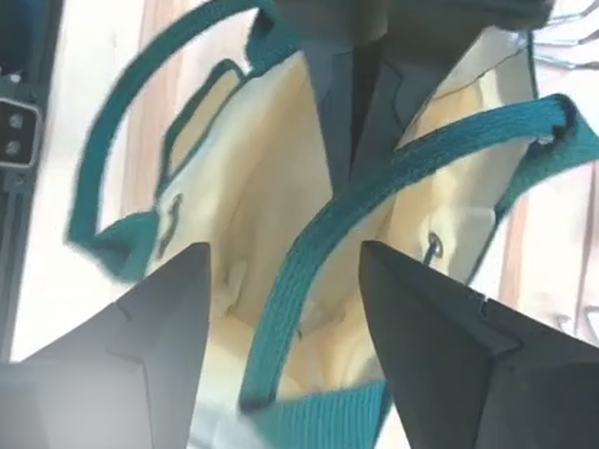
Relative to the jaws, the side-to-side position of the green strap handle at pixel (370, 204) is 2 cm right.
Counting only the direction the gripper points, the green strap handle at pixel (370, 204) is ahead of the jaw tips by 2 cm.
